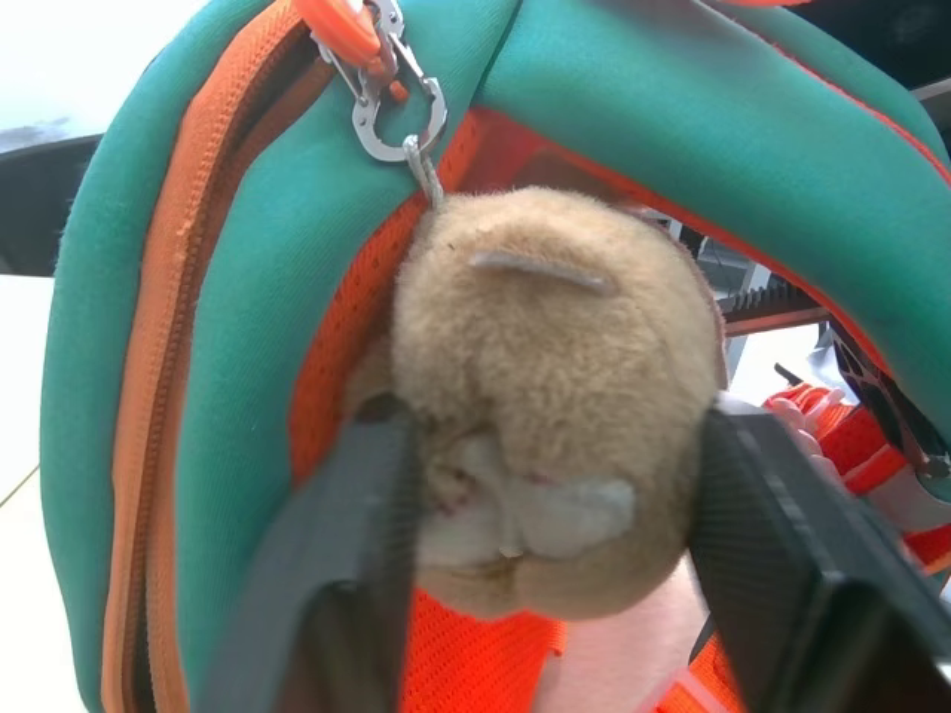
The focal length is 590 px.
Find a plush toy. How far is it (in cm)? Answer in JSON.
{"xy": [550, 401], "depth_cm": 7.8}
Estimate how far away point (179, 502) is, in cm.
8.6
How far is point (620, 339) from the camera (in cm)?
7.8
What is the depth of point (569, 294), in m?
0.078
